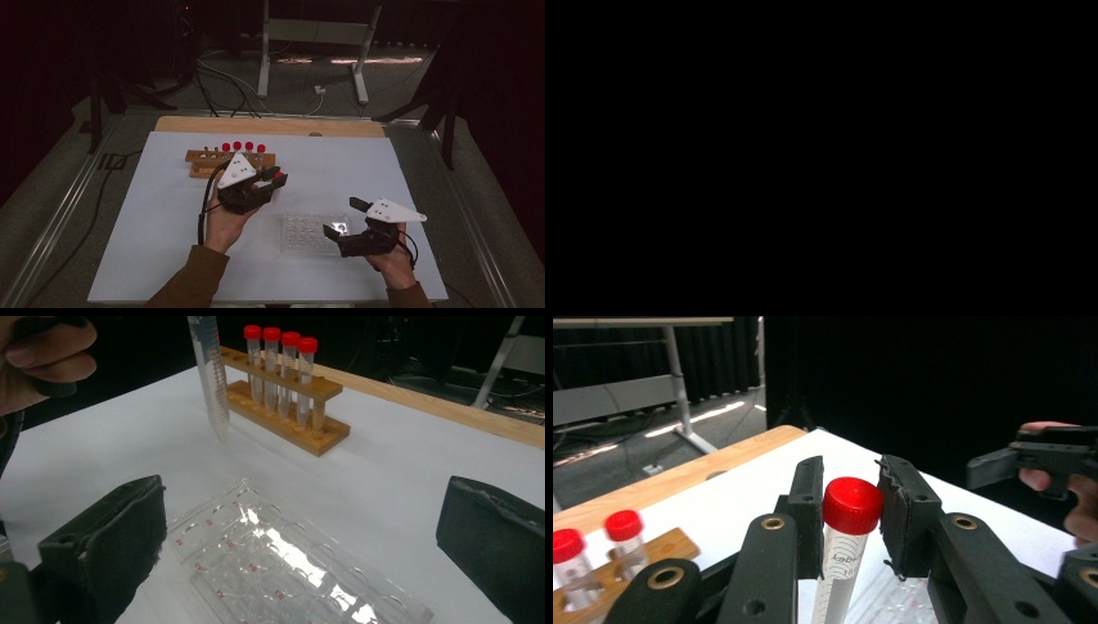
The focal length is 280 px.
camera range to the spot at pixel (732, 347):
2.26 m
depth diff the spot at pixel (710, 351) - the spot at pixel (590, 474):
0.74 m
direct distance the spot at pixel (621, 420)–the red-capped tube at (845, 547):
2.29 m
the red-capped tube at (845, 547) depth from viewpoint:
0.09 m
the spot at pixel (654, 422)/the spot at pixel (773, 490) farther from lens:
the spot at pixel (654, 422)
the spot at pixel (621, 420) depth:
1.87 m
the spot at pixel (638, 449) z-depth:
1.62 m
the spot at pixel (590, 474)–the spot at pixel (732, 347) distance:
1.40 m
